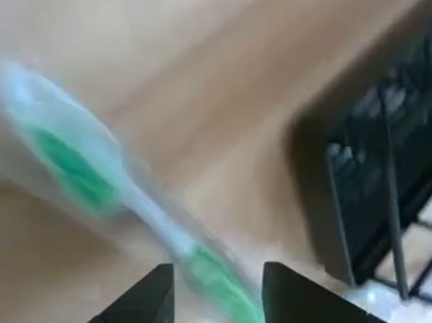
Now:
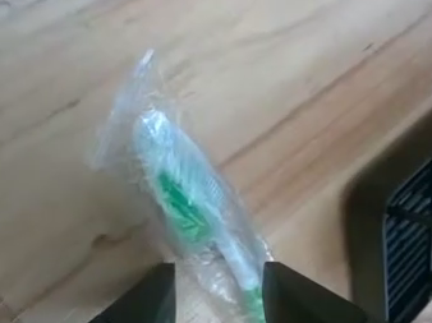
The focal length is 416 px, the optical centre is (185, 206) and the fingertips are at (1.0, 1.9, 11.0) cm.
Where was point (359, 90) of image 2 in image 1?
[285, 10]
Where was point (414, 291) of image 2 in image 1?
[380, 235]
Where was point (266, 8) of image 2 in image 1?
out of view
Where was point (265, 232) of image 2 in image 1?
[194, 180]
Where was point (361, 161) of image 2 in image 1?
[302, 93]
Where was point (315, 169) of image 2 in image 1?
[244, 103]
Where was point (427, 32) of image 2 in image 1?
out of view
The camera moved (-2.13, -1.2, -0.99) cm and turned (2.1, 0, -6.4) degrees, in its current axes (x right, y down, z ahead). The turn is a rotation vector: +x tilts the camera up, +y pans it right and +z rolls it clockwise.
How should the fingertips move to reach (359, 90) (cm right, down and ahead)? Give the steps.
In image 1: (285, 10)
Lens distortion: small
Without the rotation = (285, 10) rotated by (-2.1, 0, 6.4) degrees = (303, 40)
Parallax in x = 303 - 359 = -56 px
Pixels from centre = 303 - 185 = 118 px
Depth = (focal length × move right - pixels from centre × move ahead) / parallax = (416 × (-2.13) - 118 × (-0.99)) / (-56) = (-886.08 - (-116.82)) / (-56) = -769.26 / (-56) = 13.7 cm
Right of the camera = (x - centre x) × depth / focal length = (359 - 185) × 13.7 / 416 = 5.7 cm
Down from the camera = (y - centre y) × depth / focal length = (90 - 206) × 13.7 / 416 = -3.8 cm
Offset = (right, down, depth) - fingertips = (5.7, -3.8, 13.7) - (1.0, 1.9, 11.0) = (4.7, -5.7, 2.7) cm
Between the fingers? no
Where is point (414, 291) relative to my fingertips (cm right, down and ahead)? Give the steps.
In image 1: (380, 235)
Lens distortion: small
Without the rotation = (380, 235) rotated by (-2.1, 0, 6.4) degrees = (375, 272)
Parallax in x = 375 - 414 = -39 px
Pixels from centre = 375 - 185 = 190 px
Depth = (focal length × move right - pixels from centre × move ahead) / parallax = (416 × (-2.13) - 190 × (-0.99)) / (-39) = (-886.08 - (-188.1)) / (-39) = -697.98 / (-39) = 17.9 cm
Right of the camera ≈ 10.0 cm
Down from the camera ≈ 3.7 cm
Offset = (right, down, depth) - fingertips = (10.0, 3.7, 17.9) - (1.0, 1.9, 11.0) = (9.0, 1.8, 6.9) cm
Between the fingers? no
